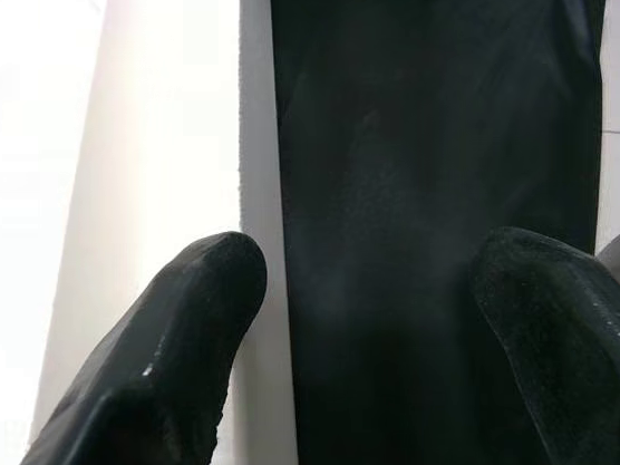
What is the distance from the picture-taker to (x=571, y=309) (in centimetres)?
6.5

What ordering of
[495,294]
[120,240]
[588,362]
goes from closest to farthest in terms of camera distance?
[588,362]
[495,294]
[120,240]

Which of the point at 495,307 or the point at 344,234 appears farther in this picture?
the point at 344,234

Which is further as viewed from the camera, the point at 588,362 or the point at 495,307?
the point at 495,307

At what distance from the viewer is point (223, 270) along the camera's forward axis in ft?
0.270

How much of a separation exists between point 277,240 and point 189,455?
67 millimetres

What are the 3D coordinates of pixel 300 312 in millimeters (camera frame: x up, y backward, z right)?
(-23, -133, -3)

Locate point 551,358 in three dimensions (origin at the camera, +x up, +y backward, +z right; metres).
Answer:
(-0.020, -0.069, 0.037)

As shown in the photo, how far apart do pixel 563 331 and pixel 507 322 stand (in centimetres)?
1.6

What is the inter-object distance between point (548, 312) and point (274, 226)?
7.5 cm

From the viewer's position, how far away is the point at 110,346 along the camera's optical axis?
0.205ft

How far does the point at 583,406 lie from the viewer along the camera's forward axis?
6.2 centimetres

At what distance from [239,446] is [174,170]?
7.7cm

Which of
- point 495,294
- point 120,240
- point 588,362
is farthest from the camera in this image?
point 120,240

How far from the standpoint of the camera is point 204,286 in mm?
74

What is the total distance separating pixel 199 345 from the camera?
67 mm

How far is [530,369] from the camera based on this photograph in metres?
0.074

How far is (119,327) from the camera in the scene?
0.217ft

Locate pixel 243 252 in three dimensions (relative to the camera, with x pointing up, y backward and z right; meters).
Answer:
(-0.004, -0.092, -0.013)

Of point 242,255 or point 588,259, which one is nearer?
point 588,259

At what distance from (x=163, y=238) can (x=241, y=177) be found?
28 millimetres

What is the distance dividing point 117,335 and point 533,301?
6.5 cm

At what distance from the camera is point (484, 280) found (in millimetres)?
90
